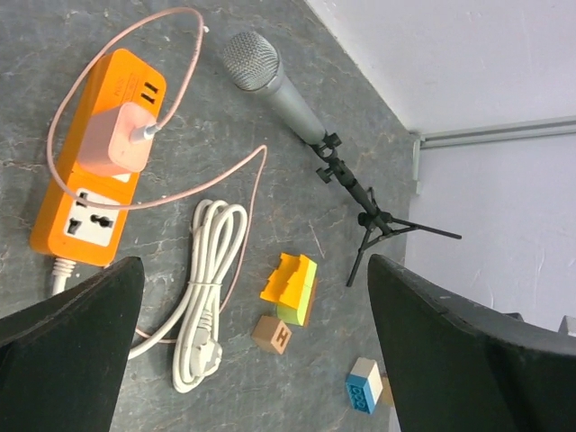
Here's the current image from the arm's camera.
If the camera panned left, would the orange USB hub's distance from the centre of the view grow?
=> No
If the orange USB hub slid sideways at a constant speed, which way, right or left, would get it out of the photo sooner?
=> Left
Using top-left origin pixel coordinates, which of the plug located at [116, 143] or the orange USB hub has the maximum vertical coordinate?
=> The orange USB hub
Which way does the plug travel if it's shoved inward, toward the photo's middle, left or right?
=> Right
